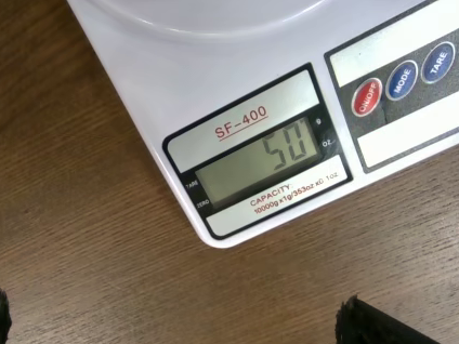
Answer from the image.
lateral move to align with the red button:
right 78 millimeters
lateral move to align with the scale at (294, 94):
right 48 millimeters
fingers to the scale forward along the gripper's axis:
75 millimeters
